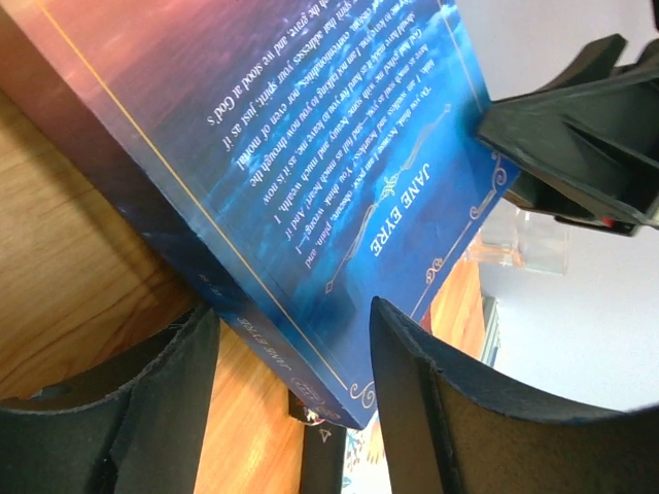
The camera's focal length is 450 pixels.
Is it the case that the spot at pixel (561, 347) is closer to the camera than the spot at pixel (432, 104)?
no
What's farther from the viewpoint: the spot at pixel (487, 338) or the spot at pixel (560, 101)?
the spot at pixel (487, 338)
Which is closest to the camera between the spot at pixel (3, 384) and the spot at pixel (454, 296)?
the spot at pixel (3, 384)
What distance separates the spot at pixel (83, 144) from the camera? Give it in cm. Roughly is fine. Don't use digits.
nine centimetres
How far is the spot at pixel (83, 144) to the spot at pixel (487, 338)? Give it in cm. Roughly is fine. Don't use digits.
fifty-seven centimetres
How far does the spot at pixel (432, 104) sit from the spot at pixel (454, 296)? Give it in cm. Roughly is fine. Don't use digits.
twenty-nine centimetres
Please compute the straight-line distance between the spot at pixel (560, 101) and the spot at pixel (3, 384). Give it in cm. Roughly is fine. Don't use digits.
twenty-one centimetres
